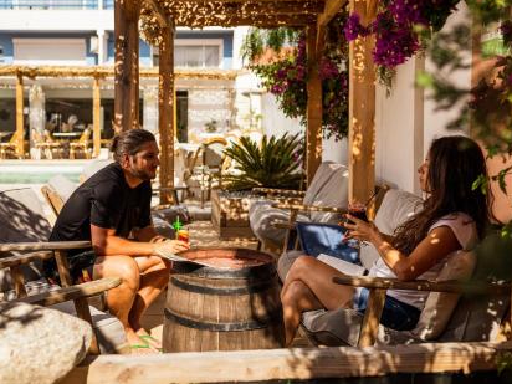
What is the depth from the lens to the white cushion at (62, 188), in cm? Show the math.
Opposite edges: (50, 178), (69, 197)
Physical size across the view ≈ 18.4 cm
Apparent size = √((69 - 50)² + (197 - 178)²) = 27 px
Focal length ≈ 660 px
Depth = focal length · physical size / apparent size = 660 · 18.4 / 27 = 449.8 cm
